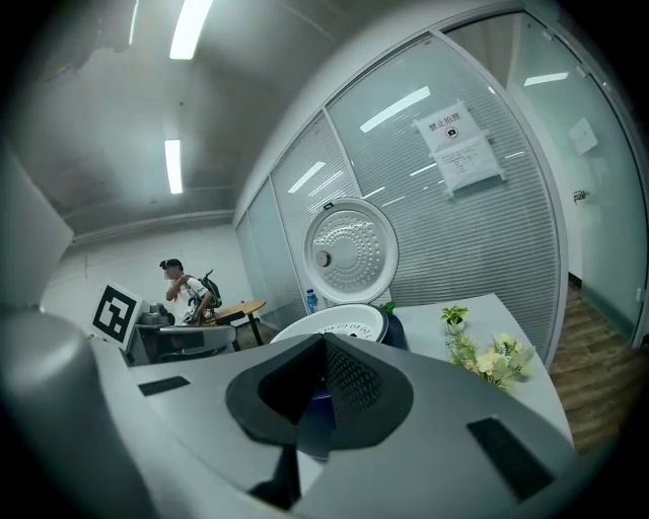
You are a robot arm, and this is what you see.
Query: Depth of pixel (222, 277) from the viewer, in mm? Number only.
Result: 3108
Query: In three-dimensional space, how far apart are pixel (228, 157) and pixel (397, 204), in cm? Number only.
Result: 320.6
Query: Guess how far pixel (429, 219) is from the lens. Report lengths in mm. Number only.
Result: 796
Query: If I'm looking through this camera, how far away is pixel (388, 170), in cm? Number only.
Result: 90.1
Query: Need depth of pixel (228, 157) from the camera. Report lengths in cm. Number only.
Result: 240.3
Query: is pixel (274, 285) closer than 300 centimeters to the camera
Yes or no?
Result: yes
